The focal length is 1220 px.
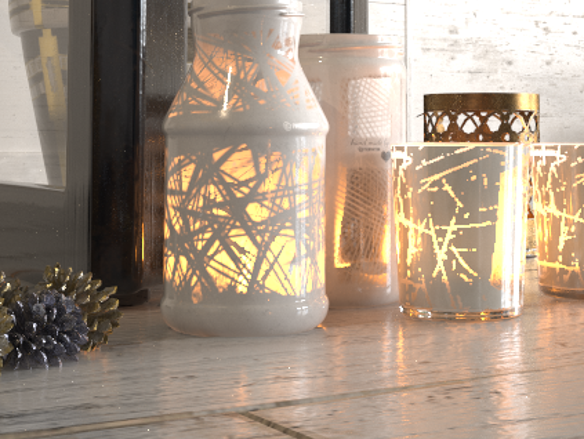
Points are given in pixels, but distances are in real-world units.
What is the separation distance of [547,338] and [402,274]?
10 centimetres

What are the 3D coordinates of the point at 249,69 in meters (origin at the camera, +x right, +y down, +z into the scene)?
(-0.02, -0.08, 0.64)

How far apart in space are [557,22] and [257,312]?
223cm

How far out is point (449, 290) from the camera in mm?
677

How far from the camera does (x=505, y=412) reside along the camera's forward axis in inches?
18.4

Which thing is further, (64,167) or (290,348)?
(64,167)

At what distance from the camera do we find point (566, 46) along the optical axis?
274 centimetres

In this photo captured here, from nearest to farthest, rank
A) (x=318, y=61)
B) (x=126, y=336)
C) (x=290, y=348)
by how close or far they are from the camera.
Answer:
(x=290, y=348), (x=126, y=336), (x=318, y=61)

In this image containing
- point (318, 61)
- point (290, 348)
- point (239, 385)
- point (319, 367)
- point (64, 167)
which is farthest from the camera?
point (64, 167)

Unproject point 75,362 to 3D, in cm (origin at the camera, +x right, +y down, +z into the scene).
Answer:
(-10, 6, 57)

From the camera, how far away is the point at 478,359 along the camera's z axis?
1.90ft

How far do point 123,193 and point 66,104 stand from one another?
0.11 m

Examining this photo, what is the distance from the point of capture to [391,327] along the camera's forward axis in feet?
2.21

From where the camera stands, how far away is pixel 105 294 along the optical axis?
1.97ft

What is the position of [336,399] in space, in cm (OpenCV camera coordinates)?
(2, 7, 49)

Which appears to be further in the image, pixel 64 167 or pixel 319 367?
pixel 64 167

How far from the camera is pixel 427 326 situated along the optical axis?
678mm

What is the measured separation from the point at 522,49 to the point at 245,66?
6.96ft

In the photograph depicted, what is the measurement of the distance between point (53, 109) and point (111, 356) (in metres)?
0.32

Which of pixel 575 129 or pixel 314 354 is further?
pixel 575 129

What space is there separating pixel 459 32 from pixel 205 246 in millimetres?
2028

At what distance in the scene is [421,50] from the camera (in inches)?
99.9

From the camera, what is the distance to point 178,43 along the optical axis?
2.57 feet
